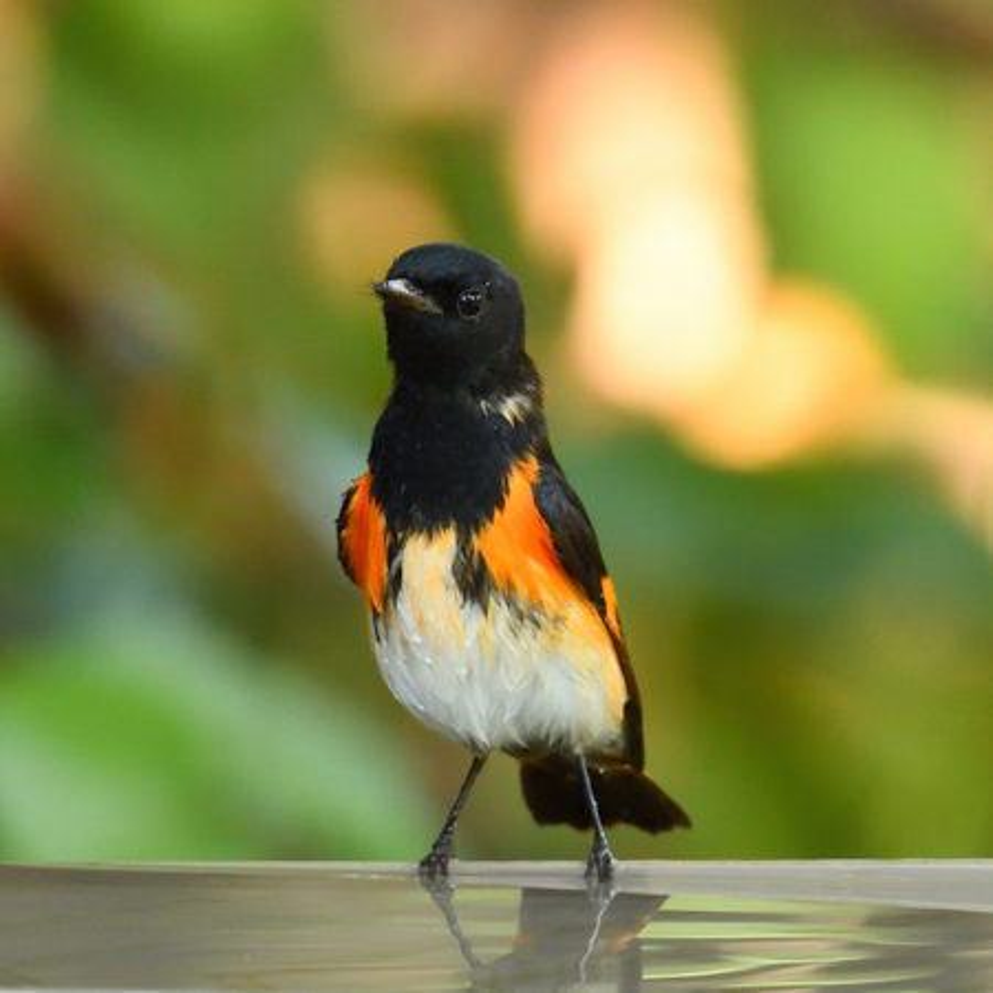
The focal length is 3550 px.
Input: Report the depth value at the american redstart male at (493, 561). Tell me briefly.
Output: The range from the camera to the american redstart male at (493, 561) is 51.8 cm.
